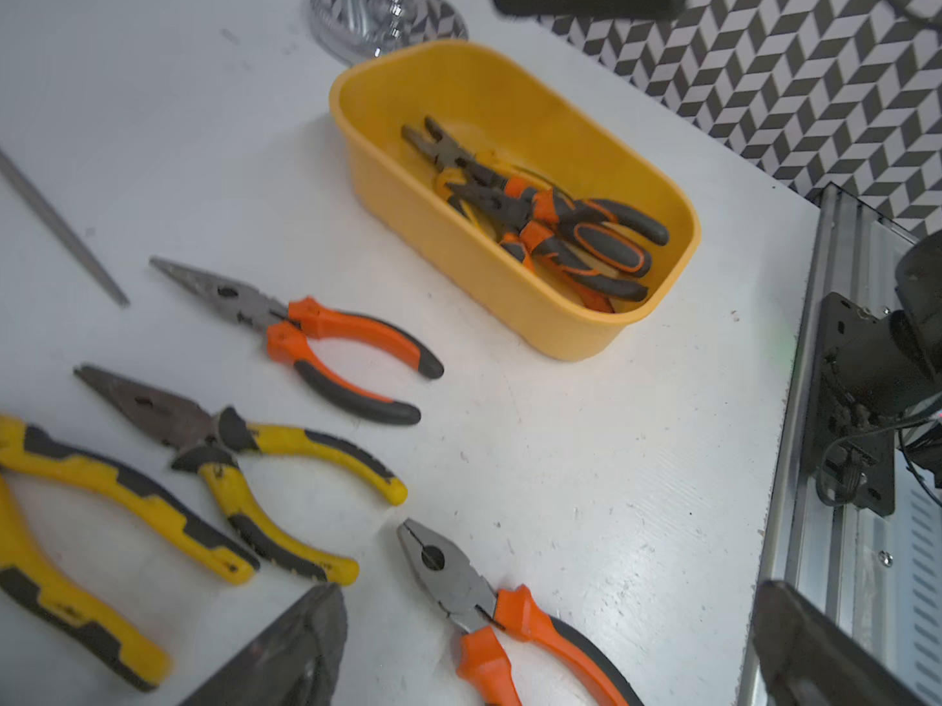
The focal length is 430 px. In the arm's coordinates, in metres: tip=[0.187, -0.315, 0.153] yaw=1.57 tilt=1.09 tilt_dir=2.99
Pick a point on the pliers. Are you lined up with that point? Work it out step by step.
Pliers: at (475, 595)
Where the gripper would land, going straight down: (452, 631)
Offset right in the image ≈ 0.008 m
Offset up in the image ≈ 0.013 m
Image right, in the arm's axes = (cos(yaw), sin(yaw)) = (cos(1.57), sin(1.57)) = (0.001, 1.000)
Image up, in the arm's axes = (-sin(yaw), cos(yaw)) = (-1.000, 0.001)
Move = offset right × image right + offset up × image up = 0.008 × (0.001, 1.000) + 0.013 × (-1.000, 0.001) = (-0.013, 0.008) m
Goal = tip + move = (0.187, -0.315) + (-0.013, 0.008) = (0.174, -0.307) m
Distance to move = √((-0.013)² + 0.008²) = 0.015 m
Lined up (within 0.02 m)? 0.015 < 0.02, so yes
